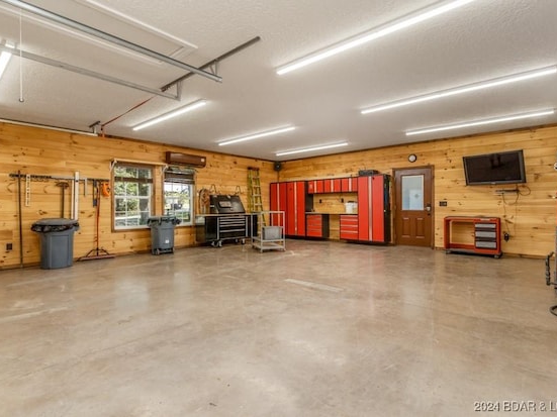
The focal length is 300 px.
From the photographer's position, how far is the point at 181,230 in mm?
8240

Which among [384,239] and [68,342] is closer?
[68,342]

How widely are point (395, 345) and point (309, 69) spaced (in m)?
3.09

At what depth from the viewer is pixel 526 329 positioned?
2.65m

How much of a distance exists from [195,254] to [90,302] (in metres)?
3.42

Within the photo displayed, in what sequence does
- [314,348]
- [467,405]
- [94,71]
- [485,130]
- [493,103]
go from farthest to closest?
[485,130], [493,103], [94,71], [314,348], [467,405]

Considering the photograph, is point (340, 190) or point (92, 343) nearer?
point (92, 343)

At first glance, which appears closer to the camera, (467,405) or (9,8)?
(467,405)

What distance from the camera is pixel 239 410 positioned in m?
1.68

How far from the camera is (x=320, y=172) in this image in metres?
9.89

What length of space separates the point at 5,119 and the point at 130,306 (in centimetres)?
477

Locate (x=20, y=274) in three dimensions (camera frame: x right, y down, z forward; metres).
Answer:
(-4.45, 1.14, 5.28)

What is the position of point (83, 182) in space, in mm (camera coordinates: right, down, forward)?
(-4203, -566, 6559)

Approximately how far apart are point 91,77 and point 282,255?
15.4 ft

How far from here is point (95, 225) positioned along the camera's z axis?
668cm

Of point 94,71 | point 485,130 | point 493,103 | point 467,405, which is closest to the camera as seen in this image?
point 467,405

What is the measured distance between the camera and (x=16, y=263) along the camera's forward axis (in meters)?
5.77

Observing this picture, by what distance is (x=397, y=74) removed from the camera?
12.1 ft

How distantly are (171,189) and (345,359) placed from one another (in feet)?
23.0

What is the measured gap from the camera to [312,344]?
96.5 inches

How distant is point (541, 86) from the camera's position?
4.04 meters

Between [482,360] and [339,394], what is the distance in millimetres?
1175

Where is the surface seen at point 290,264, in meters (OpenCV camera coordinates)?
(0.24, 1.09, 5.82)
